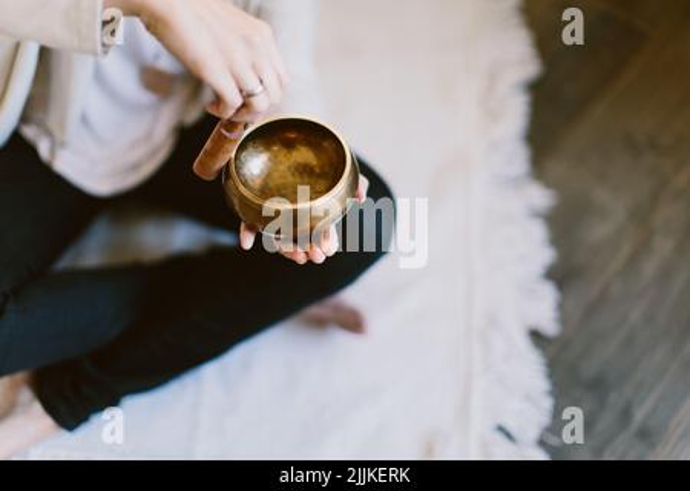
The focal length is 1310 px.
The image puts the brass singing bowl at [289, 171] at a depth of 46 inches.
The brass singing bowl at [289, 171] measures 5 inches across.
